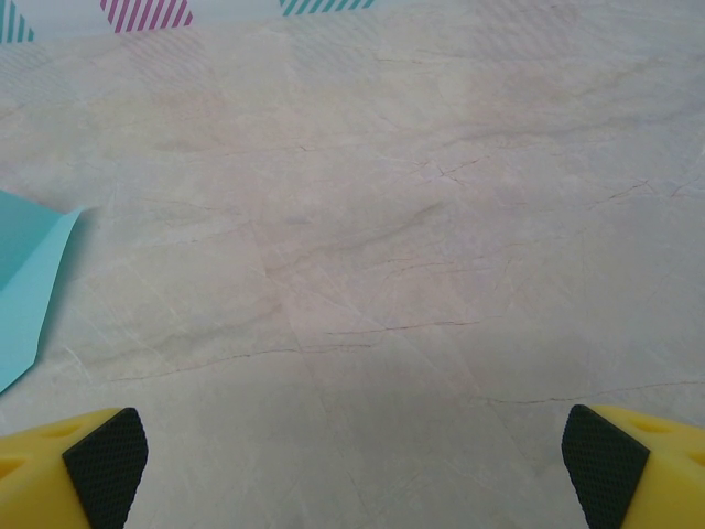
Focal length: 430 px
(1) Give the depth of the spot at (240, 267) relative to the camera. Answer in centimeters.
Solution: ~21.4 cm
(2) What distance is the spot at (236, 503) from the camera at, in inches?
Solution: ~5.8 in
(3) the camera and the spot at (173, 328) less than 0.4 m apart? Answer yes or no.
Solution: Yes
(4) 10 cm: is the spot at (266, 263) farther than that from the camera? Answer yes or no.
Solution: Yes
